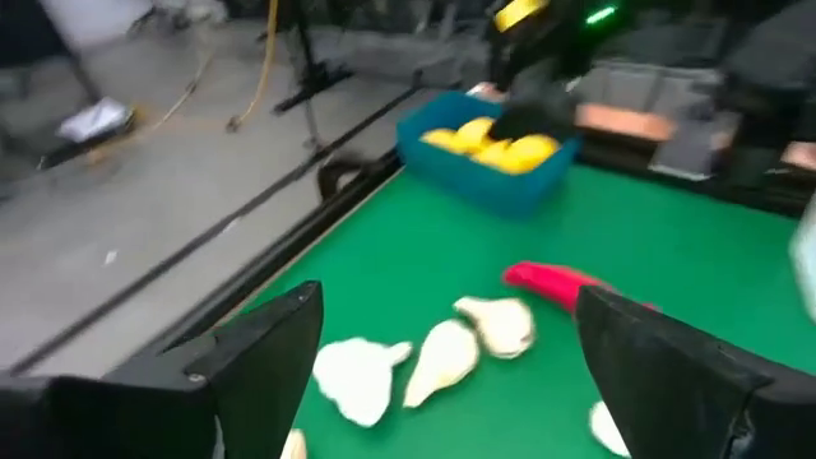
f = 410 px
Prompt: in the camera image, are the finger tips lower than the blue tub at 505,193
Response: Yep.

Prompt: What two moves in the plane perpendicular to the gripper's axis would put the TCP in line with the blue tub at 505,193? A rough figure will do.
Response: Right by 9 cm / down by 5 cm.

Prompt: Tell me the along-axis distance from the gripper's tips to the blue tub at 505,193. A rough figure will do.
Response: Around 33 cm.

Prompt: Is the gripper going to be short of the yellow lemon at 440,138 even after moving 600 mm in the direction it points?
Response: Nope.

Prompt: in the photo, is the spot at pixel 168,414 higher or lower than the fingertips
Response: Lower.

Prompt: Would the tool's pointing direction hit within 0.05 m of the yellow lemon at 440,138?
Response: Yep.

